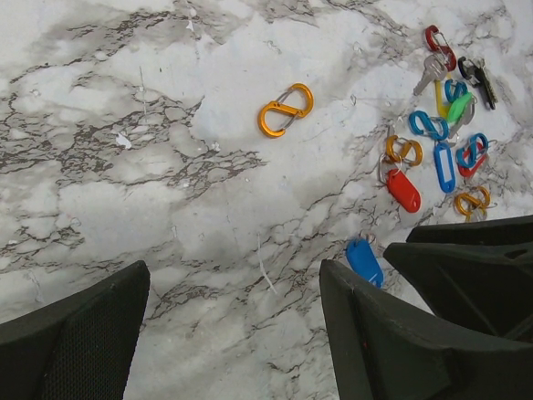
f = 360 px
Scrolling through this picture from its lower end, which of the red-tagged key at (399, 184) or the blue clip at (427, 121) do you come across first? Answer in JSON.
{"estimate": "the red-tagged key"}

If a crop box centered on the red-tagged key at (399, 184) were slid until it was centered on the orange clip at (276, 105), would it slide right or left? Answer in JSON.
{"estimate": "left"}

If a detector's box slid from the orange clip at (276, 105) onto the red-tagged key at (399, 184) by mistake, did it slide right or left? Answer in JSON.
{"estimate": "right"}

